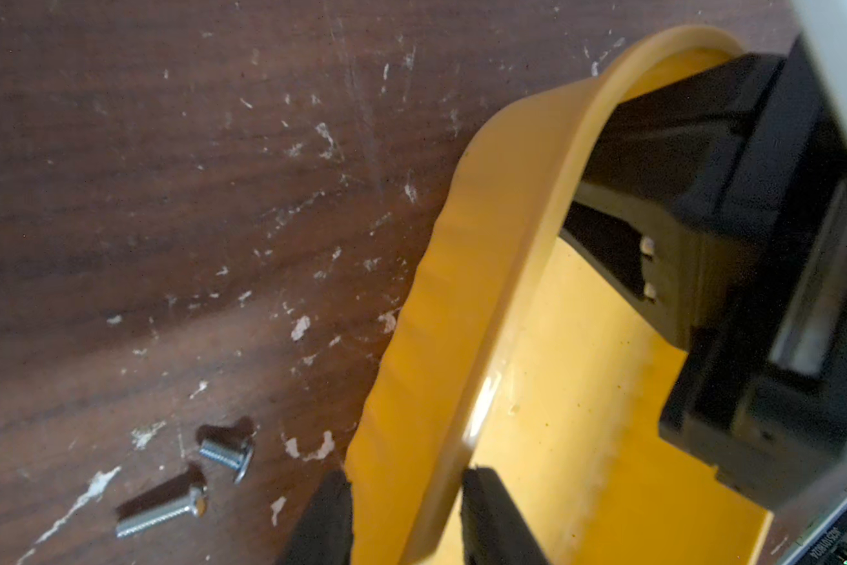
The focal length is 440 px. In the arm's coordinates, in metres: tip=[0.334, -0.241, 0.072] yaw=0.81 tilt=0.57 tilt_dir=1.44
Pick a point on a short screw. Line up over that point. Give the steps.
Short screw: at (216, 451)
Spot straight below the gripper: (399, 491)
Gap right in the image: about -0.034 m
Gap up in the image: about -0.013 m (as if seen from straight overhead; perspective puts the point's pixel above the landing spot)
Image right, in the arm's axes = (cos(yaw), sin(yaw)) = (cos(0.81), sin(0.81)) = (0.689, 0.724)
Image up, in the arm's axes = (-sin(yaw), cos(yaw)) = (-0.724, 0.689)
Move = gap right * image right + gap up * image up = -0.034 * (0.689, 0.724) + (-0.013) * (-0.724, 0.689) = (-0.014, -0.034) m
New position = tip + move = (0.334, -0.241) + (-0.014, -0.034) = (0.320, -0.275) m
Distance to move = sqrt((-0.014)^2 + (-0.034)^2) = 0.037 m
Lined up to begin with (within 0.02 m)? 0.037 >= 0.02, so no
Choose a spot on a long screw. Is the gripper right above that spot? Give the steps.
Long screw: at (190, 504)
Spot straight below the gripper: (399, 491)
Gap right in the image: about -0.042 m
Gap up in the image: about -0.026 m
Image right, in the arm's axes = (cos(yaw), sin(yaw)) = (cos(0.81), sin(0.81)) = (0.689, 0.724)
Image up, in the arm's axes = (-sin(yaw), cos(yaw)) = (-0.724, 0.689)
Move = gap right * image right + gap up * image up = -0.042 * (0.689, 0.724) + (-0.026) * (-0.724, 0.689) = (-0.010, -0.048) m
New position = tip + move = (0.334, -0.241) + (-0.010, -0.048) = (0.324, -0.289) m
Distance to move = sqrt((-0.010)^2 + (-0.048)^2) = 0.049 m
Lined up (within 0.02 m)? 0.049 >= 0.02, so no
